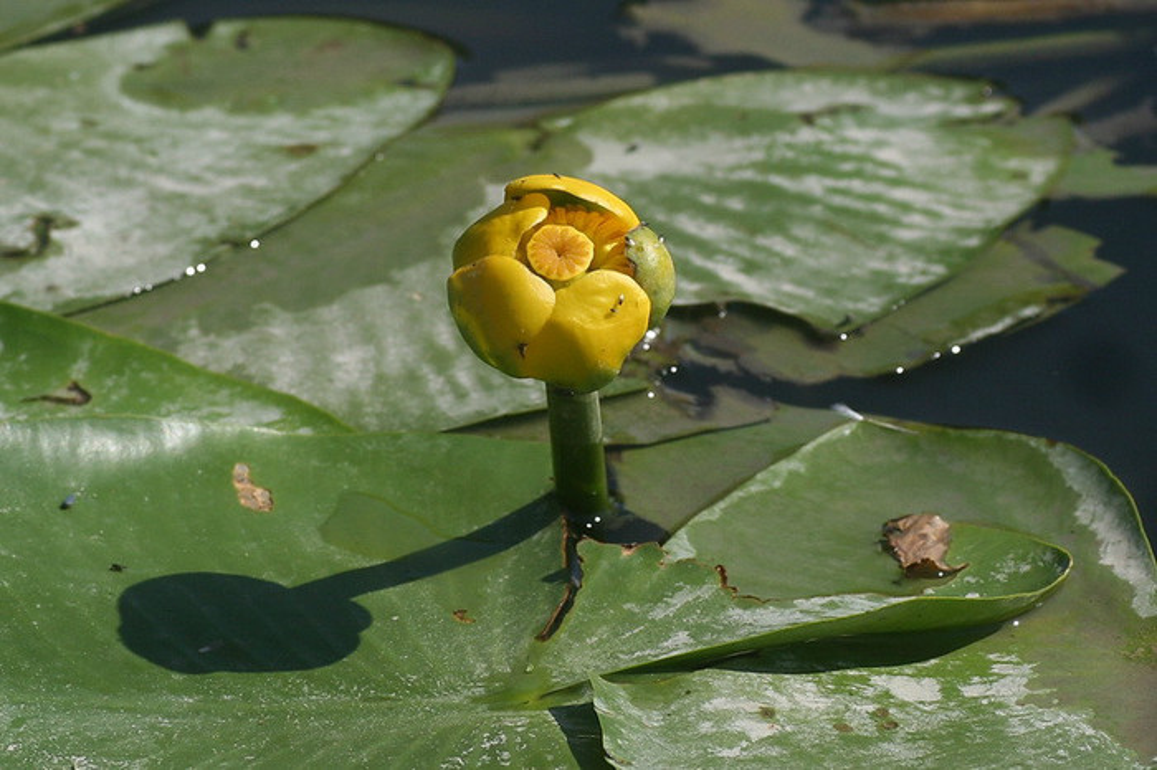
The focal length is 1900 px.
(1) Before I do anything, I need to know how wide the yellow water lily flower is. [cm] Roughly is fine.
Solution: 4
